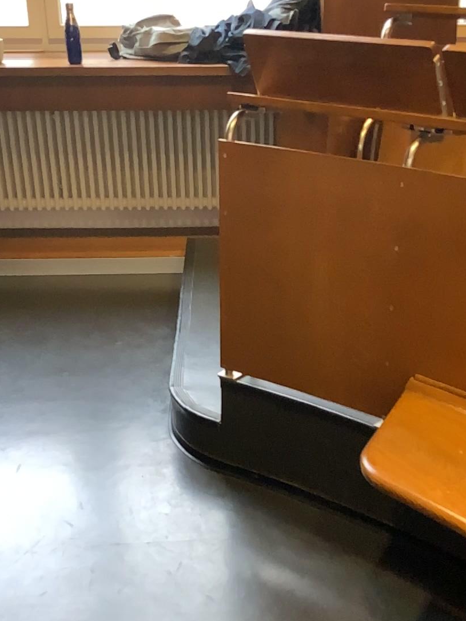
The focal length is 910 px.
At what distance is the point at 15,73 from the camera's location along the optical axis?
13.9 ft

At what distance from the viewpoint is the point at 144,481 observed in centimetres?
273

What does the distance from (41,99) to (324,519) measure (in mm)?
2600

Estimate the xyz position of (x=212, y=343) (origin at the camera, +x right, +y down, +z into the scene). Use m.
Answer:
(-0.07, 0.12, 3.20)

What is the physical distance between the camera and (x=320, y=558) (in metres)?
2.35

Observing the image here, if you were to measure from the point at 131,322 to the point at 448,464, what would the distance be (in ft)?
7.41

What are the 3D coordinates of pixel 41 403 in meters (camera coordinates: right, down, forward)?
(-0.67, 0.33, 3.22)

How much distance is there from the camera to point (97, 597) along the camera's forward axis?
87.8 inches

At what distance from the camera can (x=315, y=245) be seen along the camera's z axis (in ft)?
7.55

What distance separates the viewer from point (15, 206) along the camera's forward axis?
471cm

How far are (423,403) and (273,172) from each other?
0.70 metres

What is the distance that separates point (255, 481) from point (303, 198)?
893 millimetres

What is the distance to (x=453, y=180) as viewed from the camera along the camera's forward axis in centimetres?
203

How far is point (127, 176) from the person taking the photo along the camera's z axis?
469 cm

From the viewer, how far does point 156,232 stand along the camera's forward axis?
4.75m

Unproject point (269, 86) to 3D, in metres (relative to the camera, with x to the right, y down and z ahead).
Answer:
(0.09, -0.57, 2.38)
